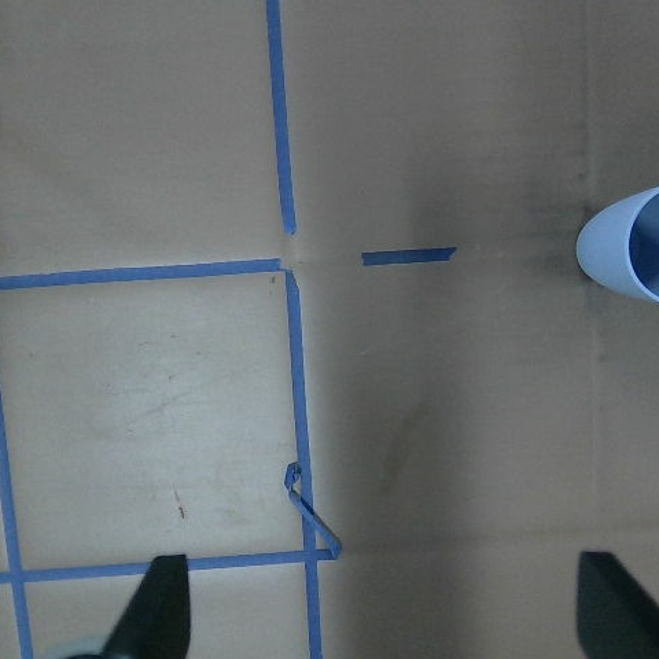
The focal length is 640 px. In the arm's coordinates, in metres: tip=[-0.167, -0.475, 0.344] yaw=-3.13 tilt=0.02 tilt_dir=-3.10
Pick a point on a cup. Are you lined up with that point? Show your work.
Cup: at (655, 247)
Spot straight below the gripper: (342, 358)
Gap right in the picture ≈ 0.240 m
Gap up in the picture ≈ 0.084 m
Picture right, in the arm's axes = (cos(yaw), sin(yaw)) = (cos(-3.13), sin(-3.13)) = (-1.000, -0.012)
Picture up, in the arm's axes = (-sin(yaw), cos(yaw)) = (0.012, -1.000)
Move = gap right × picture right + gap up × picture up = 0.240 × (-1.000, -0.012) + 0.084 × (0.012, -1.000) = (-0.239, -0.087) m
New position = tip + move = (-0.167, -0.475) + (-0.239, -0.087) = (-0.406, -0.562) m
Length of the move = √((-0.239)² + (-0.087)²) = 0.254 m
Lined up (within 0.02 m)? 0.254 ≥ 0.02, so no
